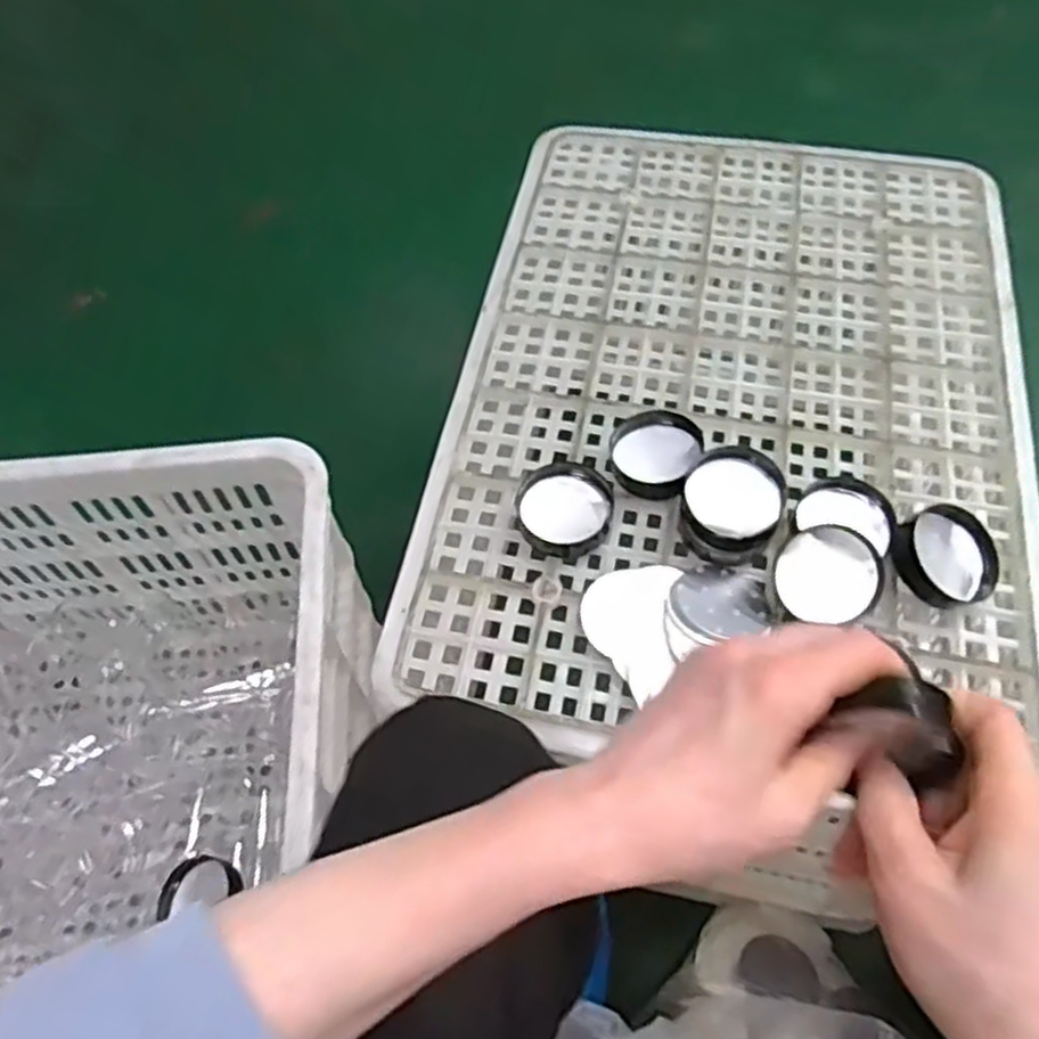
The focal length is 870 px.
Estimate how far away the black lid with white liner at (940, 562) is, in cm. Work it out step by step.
Edge pixels: (893, 557), (999, 557)
Physical span ≈ 6.8 cm
Apparent span = 999 - 893 = 106 px
Depth = focal length * physical span / apparent span = 870 * 6.8 / 106 = 55.8 cm
